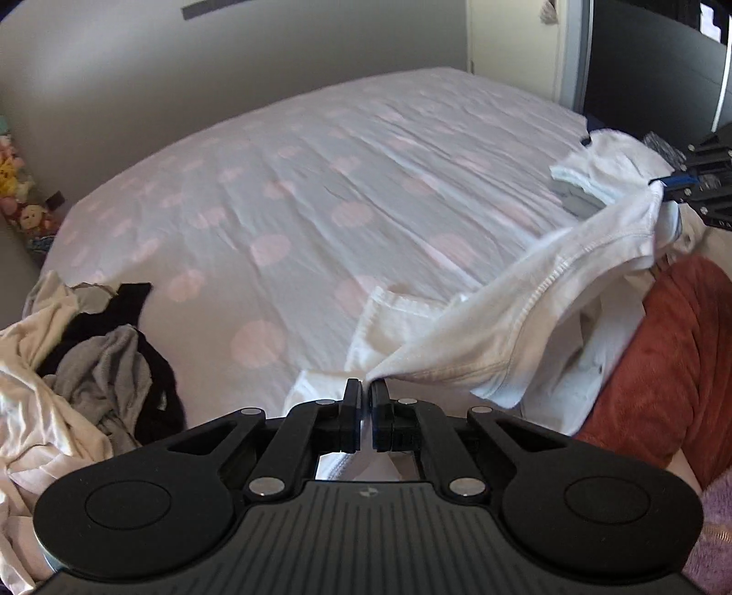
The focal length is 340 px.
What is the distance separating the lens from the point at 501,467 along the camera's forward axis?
6.9cm

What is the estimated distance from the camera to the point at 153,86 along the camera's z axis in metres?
1.286

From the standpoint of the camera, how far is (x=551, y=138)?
713 mm

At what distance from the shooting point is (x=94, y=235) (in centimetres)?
67.8

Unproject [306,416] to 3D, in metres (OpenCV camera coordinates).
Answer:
(-0.017, 0.032, 0.096)

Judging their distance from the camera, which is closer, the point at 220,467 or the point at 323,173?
the point at 220,467

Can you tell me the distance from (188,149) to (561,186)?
1.047 meters

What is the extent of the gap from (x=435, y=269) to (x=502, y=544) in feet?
1.401

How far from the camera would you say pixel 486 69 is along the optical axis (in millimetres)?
2059

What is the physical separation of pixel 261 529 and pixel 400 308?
1.241 ft

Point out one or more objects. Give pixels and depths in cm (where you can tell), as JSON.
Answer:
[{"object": "bed", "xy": [320, 182], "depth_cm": 63.6}, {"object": "white garment", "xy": [525, 311]}]

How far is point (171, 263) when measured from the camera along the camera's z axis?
1.753ft

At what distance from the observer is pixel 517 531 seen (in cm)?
4.5

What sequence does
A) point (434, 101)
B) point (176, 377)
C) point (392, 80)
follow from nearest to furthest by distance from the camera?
point (176, 377) → point (434, 101) → point (392, 80)

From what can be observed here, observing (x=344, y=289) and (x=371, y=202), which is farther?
(x=371, y=202)

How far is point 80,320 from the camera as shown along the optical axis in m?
0.368

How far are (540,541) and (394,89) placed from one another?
127.7cm

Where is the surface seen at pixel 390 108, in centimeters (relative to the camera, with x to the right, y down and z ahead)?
(7.4, -57.6, 88.8)
